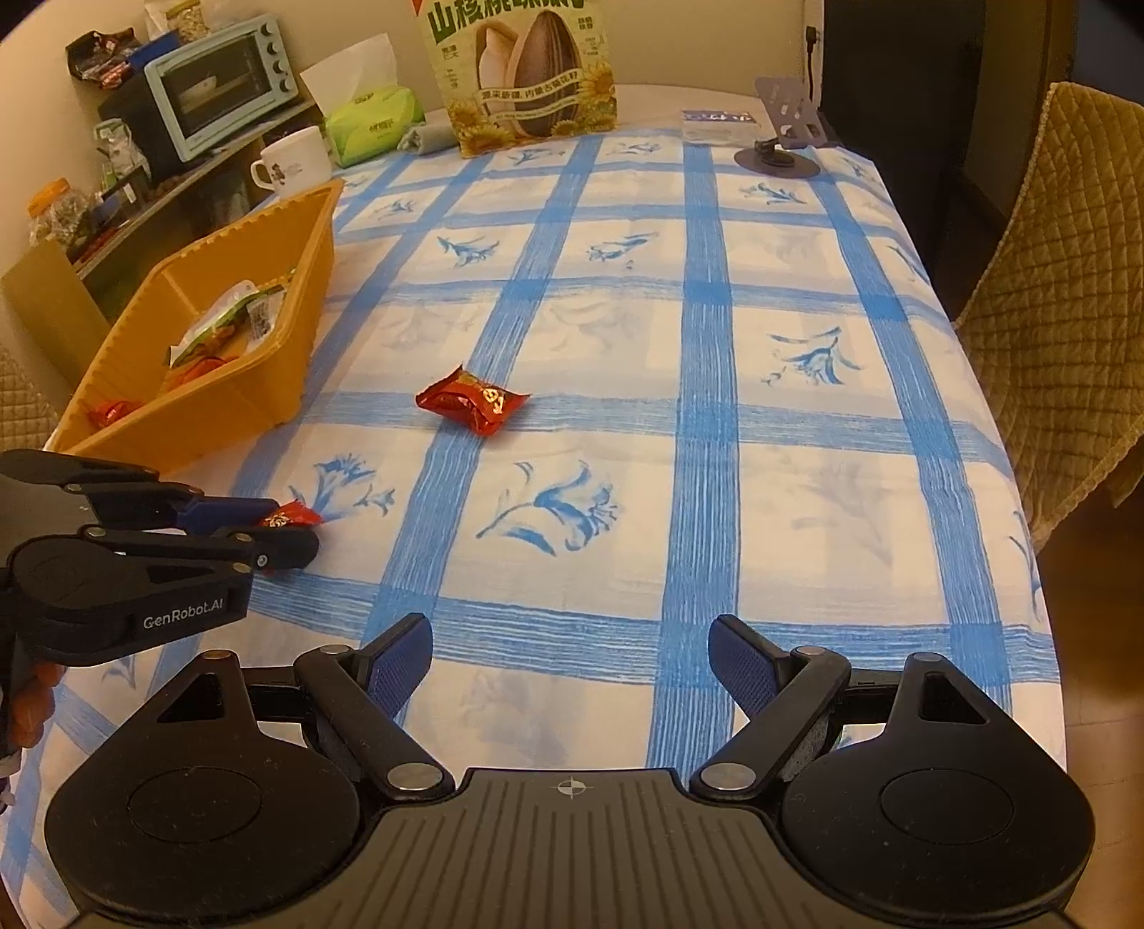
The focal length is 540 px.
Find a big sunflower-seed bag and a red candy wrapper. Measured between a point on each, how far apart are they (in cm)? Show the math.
Big sunflower-seed bag: pixel (522, 72), depth ≈ 43.9 cm
Red candy wrapper: pixel (462, 398), depth ≈ 24.9 cm
Gap across the image ≈ 40.6 cm
Depth gap = 43.9 - 24.9 = 19.0 cm
Distance = √(gap across the image² + depth gap²) = √(40.6² + 19.0²) = 44.8 cm
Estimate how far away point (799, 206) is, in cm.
36.6
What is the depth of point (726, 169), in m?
0.42
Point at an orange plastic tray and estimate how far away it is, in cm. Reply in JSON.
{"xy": [252, 394], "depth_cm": 24.9}
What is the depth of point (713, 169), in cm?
42.2
